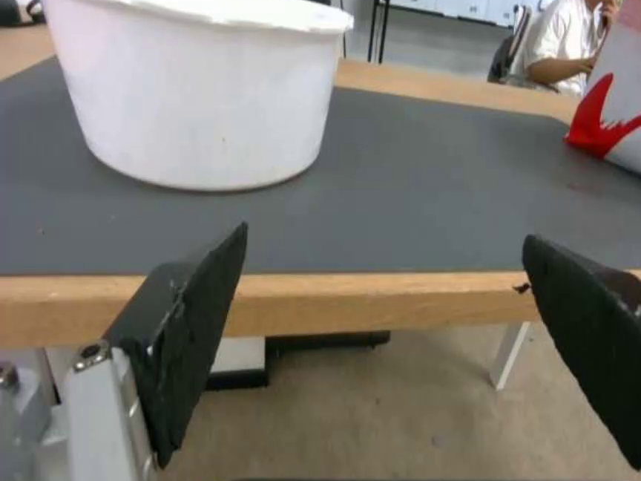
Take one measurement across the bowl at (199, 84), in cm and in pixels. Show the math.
Real size: about 19.2 cm
Opposite edges: (66, 84), (332, 84)
Size in the image = 332 - 66 = 266 px
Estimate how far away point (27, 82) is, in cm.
36.3
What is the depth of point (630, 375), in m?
0.081
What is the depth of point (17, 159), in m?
0.263
